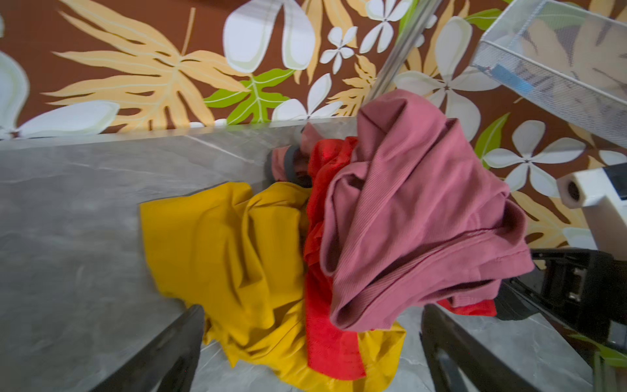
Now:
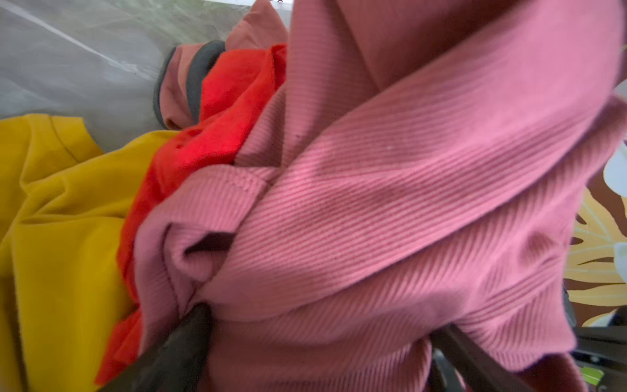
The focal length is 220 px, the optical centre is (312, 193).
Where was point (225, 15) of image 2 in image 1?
[285, 132]
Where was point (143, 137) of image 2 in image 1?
[274, 184]
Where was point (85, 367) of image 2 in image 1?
[279, 256]
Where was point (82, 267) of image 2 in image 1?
[273, 222]
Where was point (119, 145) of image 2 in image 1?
[255, 193]
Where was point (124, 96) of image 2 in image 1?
[252, 173]
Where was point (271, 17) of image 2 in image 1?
[314, 131]
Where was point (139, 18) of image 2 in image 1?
[251, 140]
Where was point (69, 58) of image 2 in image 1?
[230, 160]
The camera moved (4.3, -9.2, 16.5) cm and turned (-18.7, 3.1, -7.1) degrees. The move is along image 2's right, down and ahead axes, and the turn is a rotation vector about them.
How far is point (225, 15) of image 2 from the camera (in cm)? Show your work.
Same point in image 1: (285, 132)
Lens distortion: small, but non-square pixels can throw off triangulation
Estimated depth ≈ 26.0 cm
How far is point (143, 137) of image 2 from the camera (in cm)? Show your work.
Same point in image 1: (274, 184)
Lens distortion: small
Corrected for the turn = (274, 184) rotated by (18.7, -3.1, 7.1) degrees = (264, 102)
Disparity in x = 264 − 143 = 121 px
Pixels from centre = 264 − 312 = -48 px
Depth = (focal length × move right − pixels from centre × move ahead) / disparity = (220 × 4.3 − (-48) × 16.5) / 121 = (946 − (-792)) / 121 = 1738 / 121 = 14.4 cm
